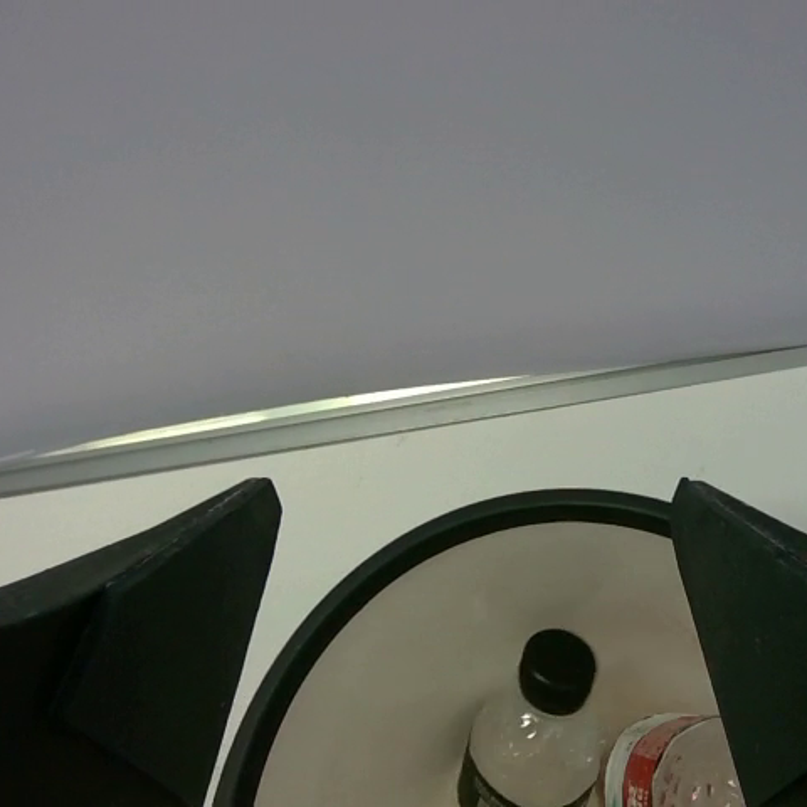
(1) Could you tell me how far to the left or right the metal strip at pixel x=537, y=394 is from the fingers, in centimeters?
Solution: That's 5.7 cm right.
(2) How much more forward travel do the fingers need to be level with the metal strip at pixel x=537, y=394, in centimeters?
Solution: Around 30.6 cm forward.
